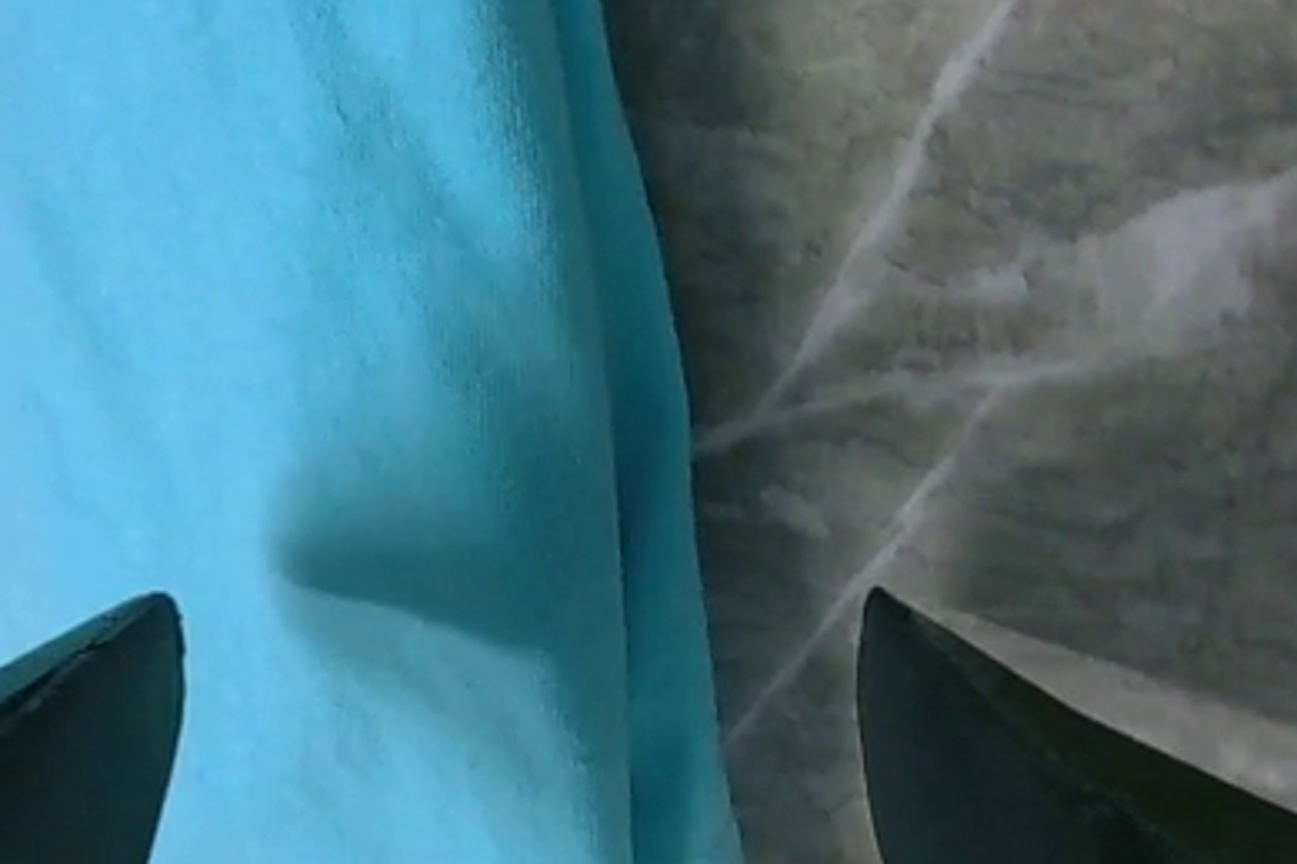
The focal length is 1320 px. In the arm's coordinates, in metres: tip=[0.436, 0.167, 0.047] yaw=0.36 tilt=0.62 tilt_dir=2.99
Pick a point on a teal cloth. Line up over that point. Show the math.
Teal cloth: pixel (101, 41)
Going straight down, the gripper lands at: (514, 623)
Gap right in the picture ≈ -0.050 m
Gap up in the picture ≈ 0.057 m
Picture right, in the arm's axes = (cos(yaw), sin(yaw)) = (cos(0.36), sin(0.36)) = (0.936, 0.352)
Picture up, in the arm's axes = (-sin(yaw), cos(yaw)) = (-0.352, 0.936)
Move = gap right × picture right + gap up × picture up = -0.050 × (0.936, 0.352) + 0.057 × (-0.352, 0.936) = (-0.067, 0.036) m
Target = tip + move = (0.436, 0.167) + (-0.067, 0.036) = (0.369, 0.203) m
Length of the move = √((-0.067)² + 0.036²) = 0.076 m
Already lined up (within 0.02 m)? 0.076 ≥ 0.02, so no
